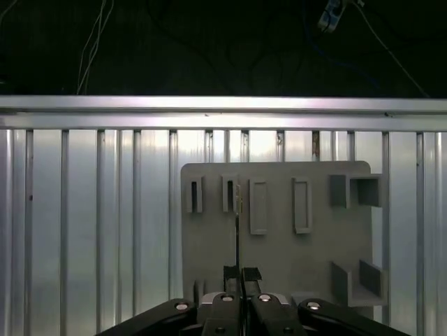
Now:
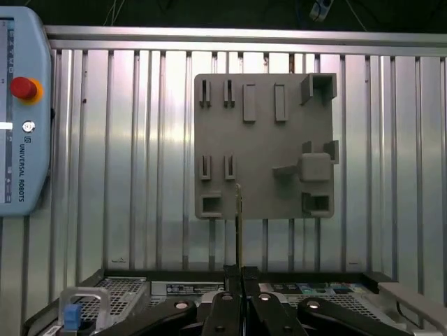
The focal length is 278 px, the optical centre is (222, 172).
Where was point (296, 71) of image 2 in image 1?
[322, 154]
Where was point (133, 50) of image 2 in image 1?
[95, 129]
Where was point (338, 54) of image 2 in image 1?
[379, 131]
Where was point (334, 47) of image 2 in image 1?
[374, 121]
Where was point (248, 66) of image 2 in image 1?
[256, 147]
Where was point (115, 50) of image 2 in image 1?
[71, 130]
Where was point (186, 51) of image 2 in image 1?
[170, 129]
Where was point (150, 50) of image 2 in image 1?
[119, 129]
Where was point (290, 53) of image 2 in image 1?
[313, 130]
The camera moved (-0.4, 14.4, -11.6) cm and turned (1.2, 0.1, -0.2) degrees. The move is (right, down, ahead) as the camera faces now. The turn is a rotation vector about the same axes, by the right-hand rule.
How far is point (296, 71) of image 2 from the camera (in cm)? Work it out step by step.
Same point in image 1: (322, 154)
Lens distortion: small
Without the rotation = (322, 154) rotated by (-1.2, -0.1, 0.2) degrees = (321, 160)
Disparity in y = 160 − 71 = 89 px
Pixels from centre = 160 − 172 = -12 px
Depth = (focal length × move down − pixels from centre × move ahead) ÷ disparity = (278 × 14.4 − (-12) × (-11.6)) ÷ 89 = (4003.2 − 139.2) ÷ 89 = 3864 ÷ 89 = 43.4 cm
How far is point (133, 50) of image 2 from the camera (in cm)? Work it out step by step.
Same point in image 1: (95, 129)
Lens distortion: small
Without the rotation = (95, 129) rotated by (-1.2, -0.1, 0.2) degrees = (95, 134)
Disparity in y = 134 − 50 = 84 px
Pixels from centre = 134 − 172 = -38 px
Depth = (focal length × move down − pixels from centre × move ahead) ÷ disparity = (278 × 14.4 − (-38) × (-11.6)) ÷ 84 = (4003.2 − 440.8) ÷ 84 = 3562.4 ÷ 84 = 42.4 cm
